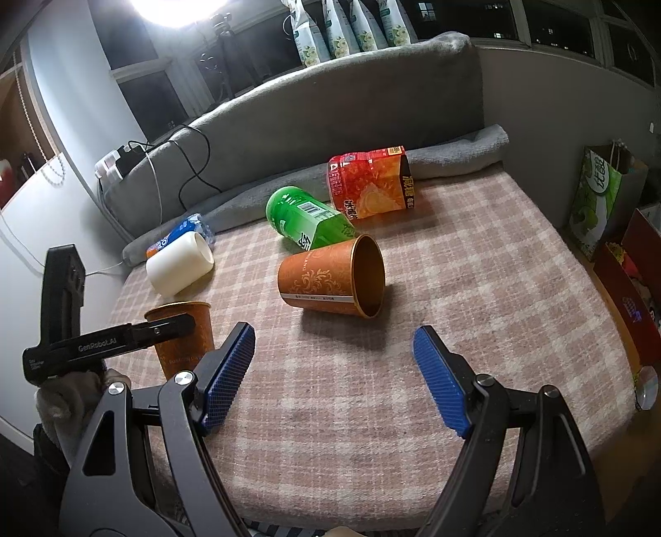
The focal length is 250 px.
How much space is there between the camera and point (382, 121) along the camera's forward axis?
343 millimetres

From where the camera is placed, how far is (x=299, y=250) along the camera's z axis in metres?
0.334

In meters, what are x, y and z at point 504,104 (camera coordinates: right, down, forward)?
(0.283, -0.259, 0.286)

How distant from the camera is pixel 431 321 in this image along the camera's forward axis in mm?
205

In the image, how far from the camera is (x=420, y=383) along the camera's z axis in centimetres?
17.1

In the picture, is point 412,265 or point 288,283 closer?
point 288,283

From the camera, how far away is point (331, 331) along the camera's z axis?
23.3 centimetres

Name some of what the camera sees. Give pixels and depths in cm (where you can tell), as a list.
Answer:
- green bottle (307, 220): 26.6 cm
- white cup (179, 262): 32.3 cm
- grey cushion (330, 108): 33.0 cm
- blue-orange can (177, 232)
- red carton (369, 186): 27.3 cm
- green bag (595, 198)

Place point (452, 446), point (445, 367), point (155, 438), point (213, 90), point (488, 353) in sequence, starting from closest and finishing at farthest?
point (445, 367) → point (452, 446) → point (488, 353) → point (155, 438) → point (213, 90)

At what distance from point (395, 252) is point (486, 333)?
134 mm

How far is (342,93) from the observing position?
31.2 cm

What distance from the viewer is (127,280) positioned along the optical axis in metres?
0.481

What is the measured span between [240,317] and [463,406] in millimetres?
270

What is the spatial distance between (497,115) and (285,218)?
380mm

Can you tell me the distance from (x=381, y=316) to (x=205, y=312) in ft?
0.533

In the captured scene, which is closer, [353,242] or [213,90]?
[353,242]

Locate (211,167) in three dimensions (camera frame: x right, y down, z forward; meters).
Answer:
(-0.217, -0.170, 0.401)

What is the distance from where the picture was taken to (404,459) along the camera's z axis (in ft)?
0.444
